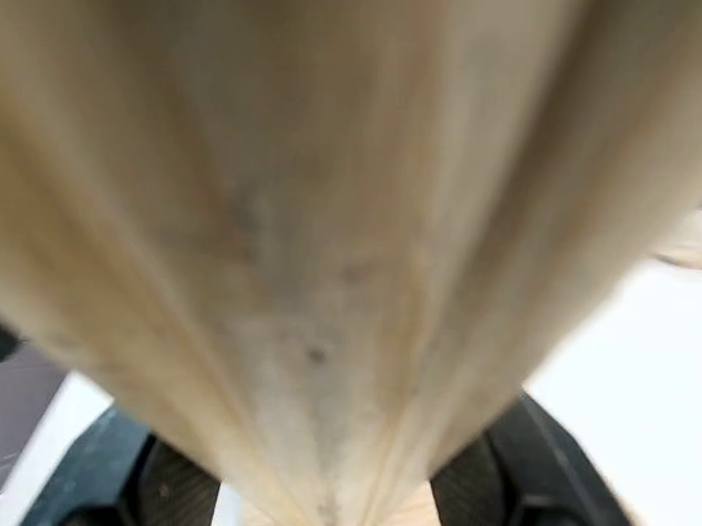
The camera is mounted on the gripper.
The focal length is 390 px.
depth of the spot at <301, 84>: 3.6 cm
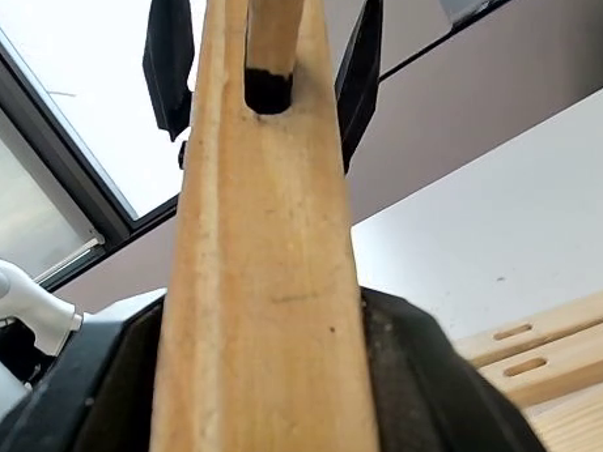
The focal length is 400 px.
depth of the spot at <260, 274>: 7.7 cm
